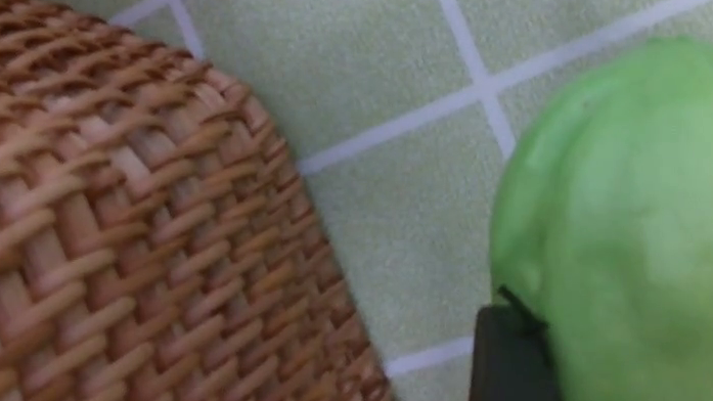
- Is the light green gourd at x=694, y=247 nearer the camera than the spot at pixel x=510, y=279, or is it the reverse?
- The light green gourd at x=694, y=247 is closer.
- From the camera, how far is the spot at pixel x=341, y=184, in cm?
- Its depth is about 15.4 centimetres.
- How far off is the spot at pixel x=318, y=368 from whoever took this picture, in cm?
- Its depth is about 14.5 centimetres.
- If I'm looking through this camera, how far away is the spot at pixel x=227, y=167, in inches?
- Estimated at 5.5 inches.
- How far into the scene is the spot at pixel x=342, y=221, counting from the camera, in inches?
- That's 6.1 inches.
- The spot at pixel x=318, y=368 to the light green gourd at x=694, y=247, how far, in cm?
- It comes to 6.6 centimetres.
